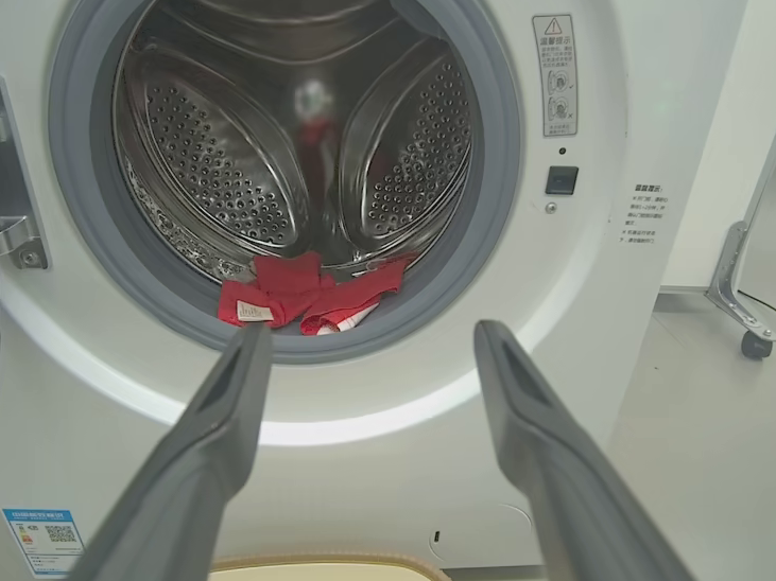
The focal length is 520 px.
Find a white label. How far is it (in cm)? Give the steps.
Position in the image: (554, 35)
Edges: (552, 15), (563, 136)
Size in pixels = √((563 − 552)² + (136 − 15)²) = 121 px
True size ≈ 7.5 cm
Distance = focal length × true size ÷ size in pixels = 520 × 7.5 ÷ 121 = 32.2 cm
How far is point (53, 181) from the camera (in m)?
0.35
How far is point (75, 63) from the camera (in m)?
0.33
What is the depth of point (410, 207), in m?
0.41
